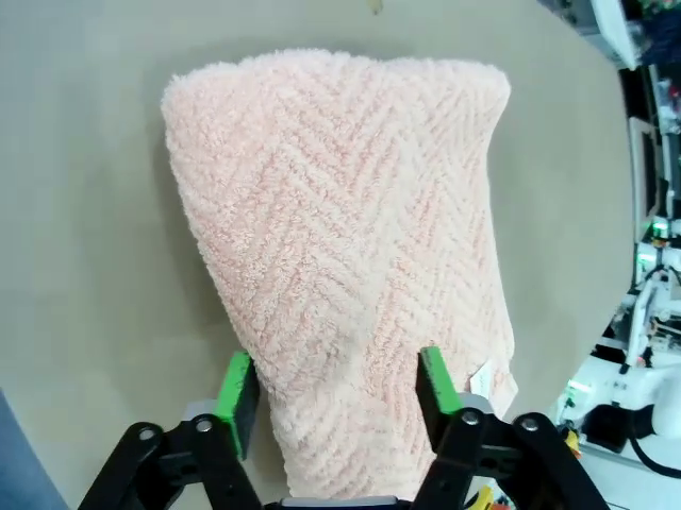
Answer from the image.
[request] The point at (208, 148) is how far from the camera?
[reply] Around 12.7 cm.
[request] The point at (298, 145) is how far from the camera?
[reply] Around 13.9 cm.
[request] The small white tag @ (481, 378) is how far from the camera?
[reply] Around 23.6 cm.
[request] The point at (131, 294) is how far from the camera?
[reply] Around 15.7 cm.
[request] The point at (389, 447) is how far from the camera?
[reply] Around 18.7 cm.
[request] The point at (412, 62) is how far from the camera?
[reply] Around 16.9 cm.
